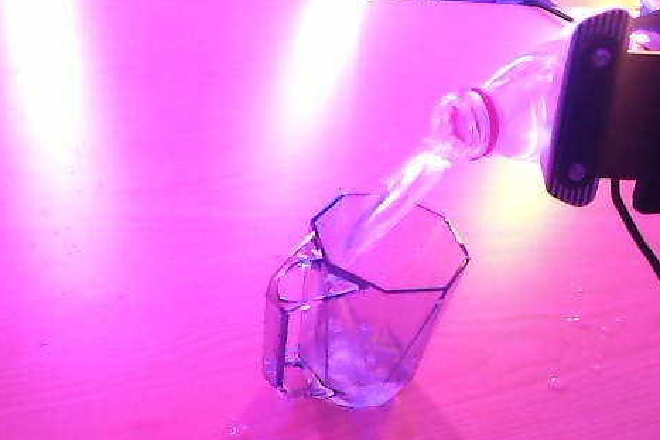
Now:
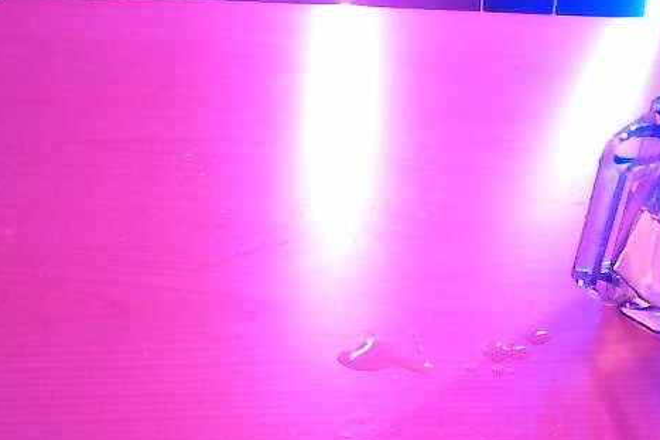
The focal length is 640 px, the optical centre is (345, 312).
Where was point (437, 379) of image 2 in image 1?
out of view
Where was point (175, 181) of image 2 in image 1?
out of view
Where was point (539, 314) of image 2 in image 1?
[241, 406]
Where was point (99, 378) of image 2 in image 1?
out of view
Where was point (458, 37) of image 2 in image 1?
[158, 25]
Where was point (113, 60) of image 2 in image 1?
out of view
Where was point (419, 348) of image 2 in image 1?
out of view
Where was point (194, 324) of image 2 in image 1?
out of view
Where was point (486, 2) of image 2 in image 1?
out of view
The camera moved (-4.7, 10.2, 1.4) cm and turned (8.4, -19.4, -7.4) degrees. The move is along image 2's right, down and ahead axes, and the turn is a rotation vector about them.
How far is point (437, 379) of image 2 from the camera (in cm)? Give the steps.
In image 1: out of view, so can't triangulate
Estimated depth ≈ 28.8 cm
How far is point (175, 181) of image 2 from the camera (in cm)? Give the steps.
In image 1: out of view, so can't triangulate
Estimated depth ≈ 42.2 cm
